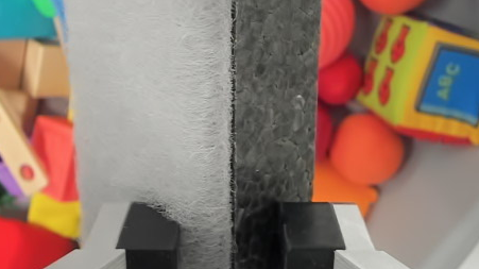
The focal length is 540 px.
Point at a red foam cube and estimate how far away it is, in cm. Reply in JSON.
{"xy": [51, 134], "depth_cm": 41.9}
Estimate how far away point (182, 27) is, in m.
0.12
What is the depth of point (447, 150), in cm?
44.0
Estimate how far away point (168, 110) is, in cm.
12.8
